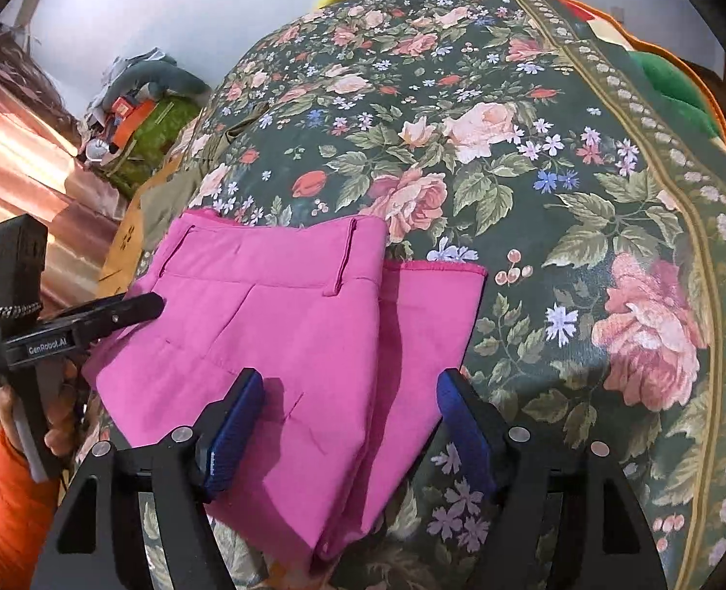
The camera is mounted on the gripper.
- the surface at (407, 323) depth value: 13.9 centimetres
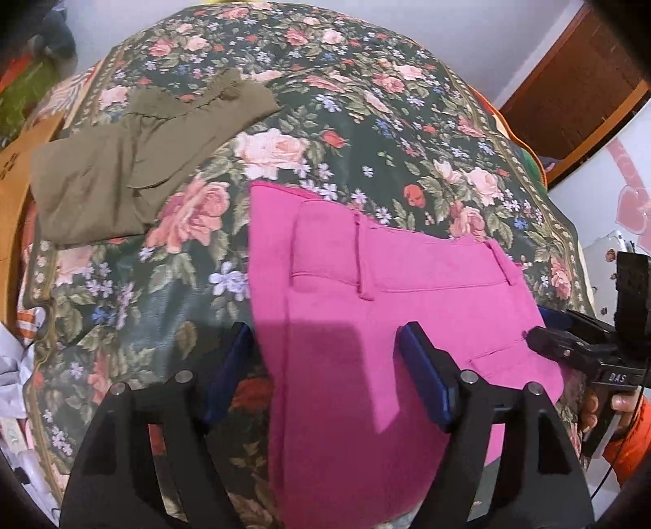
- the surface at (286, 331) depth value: 10.5 centimetres
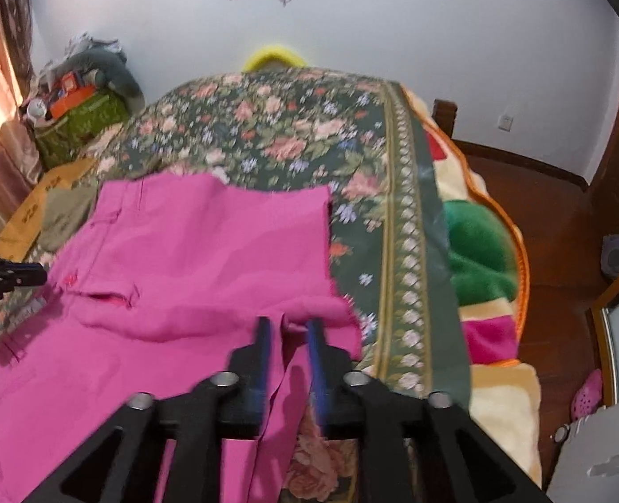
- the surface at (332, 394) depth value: 7.5 centimetres
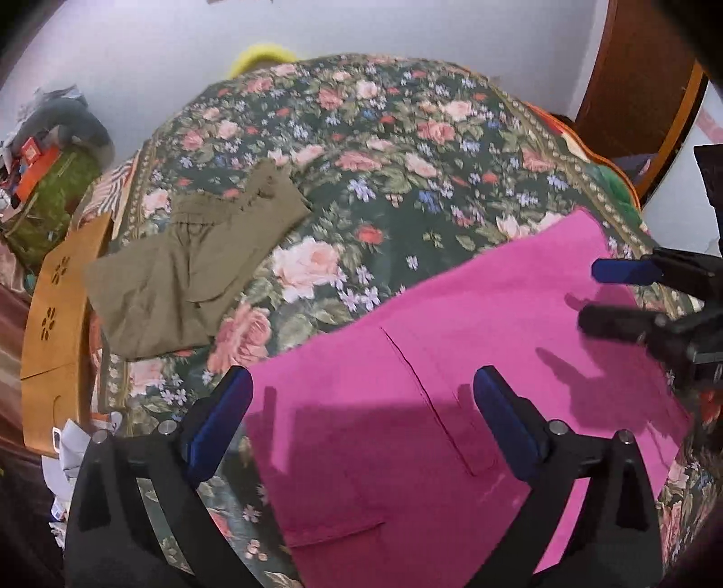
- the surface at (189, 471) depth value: 5.2 centimetres
